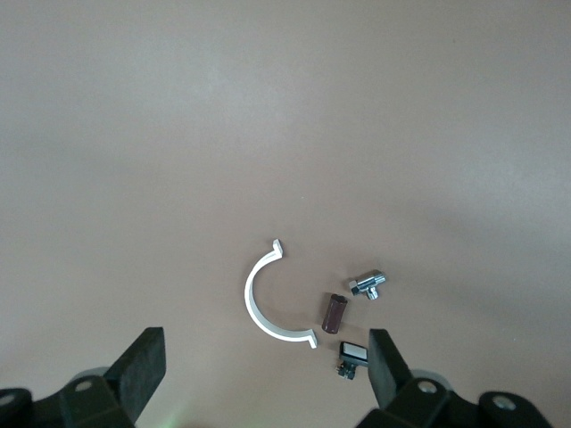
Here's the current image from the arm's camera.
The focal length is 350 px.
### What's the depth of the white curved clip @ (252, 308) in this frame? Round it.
~60 centimetres

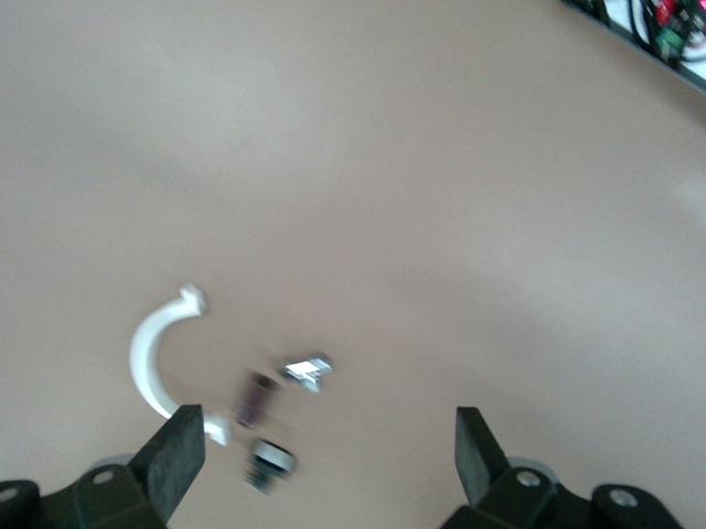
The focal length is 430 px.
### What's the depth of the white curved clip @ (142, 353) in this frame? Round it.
~53 centimetres

